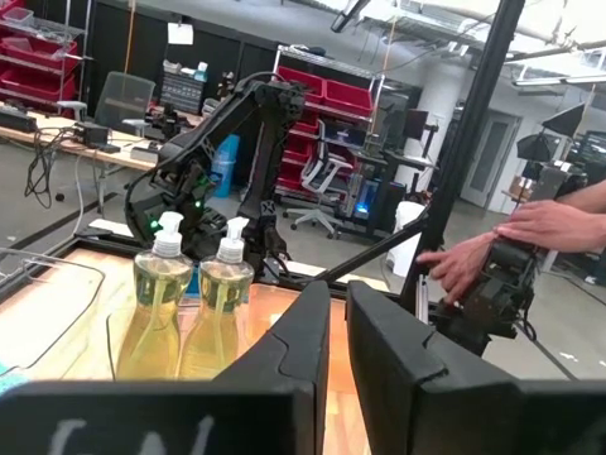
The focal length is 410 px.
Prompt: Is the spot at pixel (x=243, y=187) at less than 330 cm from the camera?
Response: no

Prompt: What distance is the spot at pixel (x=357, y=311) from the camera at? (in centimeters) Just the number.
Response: 9

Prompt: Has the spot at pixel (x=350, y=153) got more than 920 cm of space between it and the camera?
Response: no

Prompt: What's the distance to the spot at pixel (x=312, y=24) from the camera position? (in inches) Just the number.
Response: 186

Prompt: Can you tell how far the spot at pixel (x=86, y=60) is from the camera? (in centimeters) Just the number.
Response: 442

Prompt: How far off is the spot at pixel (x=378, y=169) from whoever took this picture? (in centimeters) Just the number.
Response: 435

